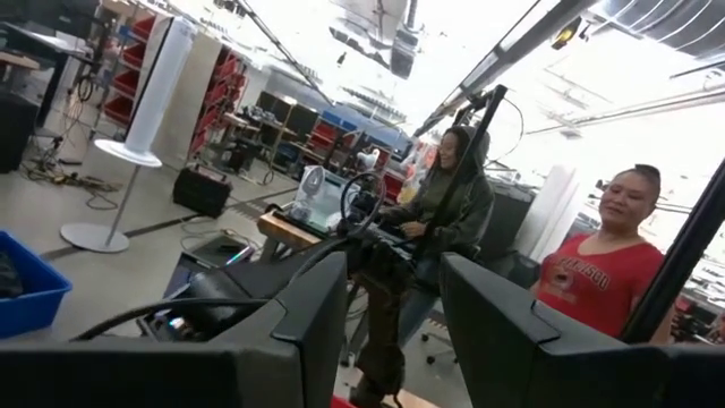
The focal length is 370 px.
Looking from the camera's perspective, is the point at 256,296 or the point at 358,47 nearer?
the point at 256,296

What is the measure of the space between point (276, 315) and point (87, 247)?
2.990 meters

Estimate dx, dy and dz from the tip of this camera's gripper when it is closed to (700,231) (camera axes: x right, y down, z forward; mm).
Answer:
(553, 22, 498)

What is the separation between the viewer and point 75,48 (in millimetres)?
3615

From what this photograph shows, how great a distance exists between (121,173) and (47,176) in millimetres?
774

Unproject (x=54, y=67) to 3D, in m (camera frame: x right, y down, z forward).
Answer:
(-2.979, -1.342, 3.486)

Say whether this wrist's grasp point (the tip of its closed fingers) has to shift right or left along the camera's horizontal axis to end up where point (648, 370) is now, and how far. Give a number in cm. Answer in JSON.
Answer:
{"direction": "right", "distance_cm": 2.0}

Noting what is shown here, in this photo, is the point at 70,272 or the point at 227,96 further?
the point at 227,96

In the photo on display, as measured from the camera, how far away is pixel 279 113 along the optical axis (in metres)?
5.735

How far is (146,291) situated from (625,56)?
4.317 m

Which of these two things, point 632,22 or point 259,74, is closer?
point 632,22

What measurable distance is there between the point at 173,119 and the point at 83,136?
0.996 m

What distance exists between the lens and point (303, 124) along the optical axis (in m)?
5.729

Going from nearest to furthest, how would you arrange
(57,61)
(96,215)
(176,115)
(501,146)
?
(96,215) < (57,61) < (176,115) < (501,146)

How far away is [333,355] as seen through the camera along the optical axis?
0.278ft

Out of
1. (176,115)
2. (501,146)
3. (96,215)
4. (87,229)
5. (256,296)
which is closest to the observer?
(256,296)

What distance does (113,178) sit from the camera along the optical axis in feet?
12.040

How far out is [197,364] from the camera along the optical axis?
3.5 cm

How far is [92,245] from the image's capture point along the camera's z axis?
2.466 meters

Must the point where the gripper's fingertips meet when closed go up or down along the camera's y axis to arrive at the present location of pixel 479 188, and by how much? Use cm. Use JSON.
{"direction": "up", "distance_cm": 11.1}

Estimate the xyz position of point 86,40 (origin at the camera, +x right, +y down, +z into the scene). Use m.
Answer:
(-2.879, -1.726, 3.751)

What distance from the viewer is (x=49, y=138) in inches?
142.09

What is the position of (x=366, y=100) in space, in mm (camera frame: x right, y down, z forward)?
(23, -1632, 5606)

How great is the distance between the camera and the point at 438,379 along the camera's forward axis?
111.47 inches

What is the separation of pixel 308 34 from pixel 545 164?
3980 mm

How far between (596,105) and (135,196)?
5324 mm

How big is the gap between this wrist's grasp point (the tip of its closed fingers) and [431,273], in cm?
171.8
